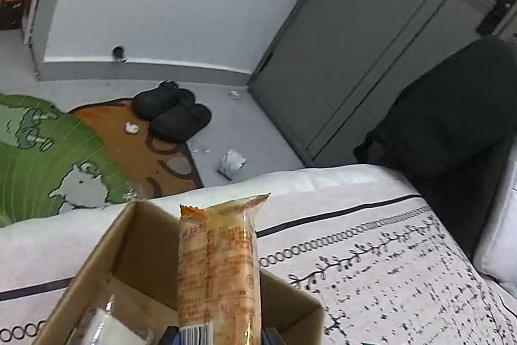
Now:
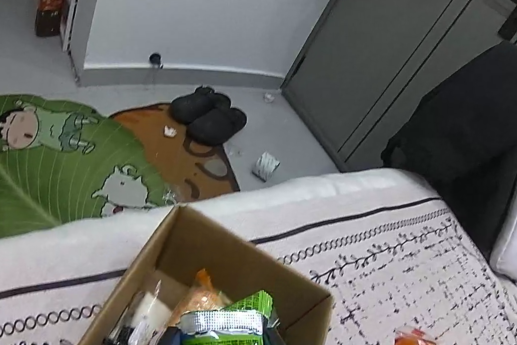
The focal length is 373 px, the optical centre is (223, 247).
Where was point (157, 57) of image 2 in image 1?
[120, 50]
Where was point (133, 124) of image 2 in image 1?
[93, 120]
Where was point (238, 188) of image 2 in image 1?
[202, 186]
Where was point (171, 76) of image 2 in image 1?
[134, 71]
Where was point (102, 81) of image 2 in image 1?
[63, 75]
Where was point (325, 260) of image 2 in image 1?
[305, 262]
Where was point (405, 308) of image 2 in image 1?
[392, 314]
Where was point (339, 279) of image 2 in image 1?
[321, 284]
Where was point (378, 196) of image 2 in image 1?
[358, 192]
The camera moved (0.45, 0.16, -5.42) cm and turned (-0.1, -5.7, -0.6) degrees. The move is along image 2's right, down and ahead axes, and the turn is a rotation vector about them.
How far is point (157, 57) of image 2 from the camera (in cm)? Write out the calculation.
In image 1: (120, 50)
Lens distortion: too large to triangulate
Depth: about 118.5 cm
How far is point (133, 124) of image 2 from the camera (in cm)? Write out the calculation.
In image 1: (93, 120)
Lens distortion: too large to triangulate
Depth: about 111.5 cm
